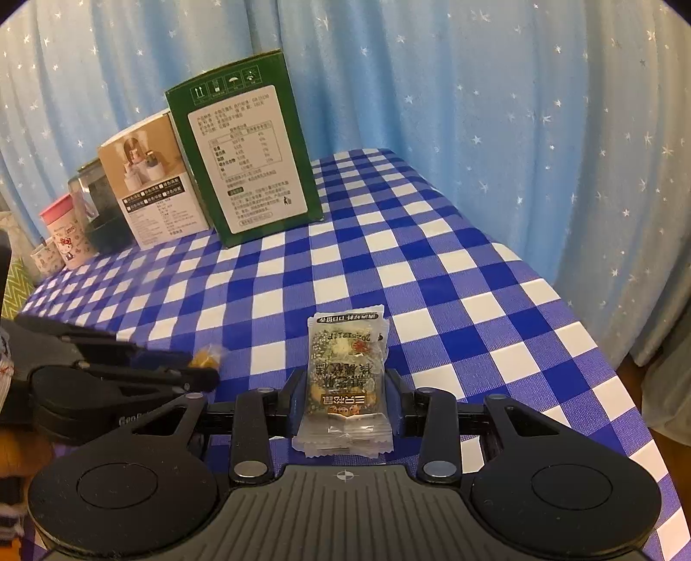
Q1. the depth at pixel <548, 176>? Round it.
A1. Its depth is about 0.60 meters.

Q2. What's the distance to pixel <323, 397> from the camera position? Round it.
A2. 0.13 meters, roughly.

Q3. Find the distance between pixel <175, 114> and the camera. Round it.
A3. About 0.26 meters.

Q4. is pixel <209, 136> nearer to camera compared to pixel <505, 62>
A4. yep

Q5. how far away is pixel <440, 82> from the camera in this shot
Round it.
A5. That's 0.50 meters.

Q6. Tell me the distance from the viewpoint to pixel <146, 116>. Round it.
A6. It's roughly 0.56 meters from the lens.

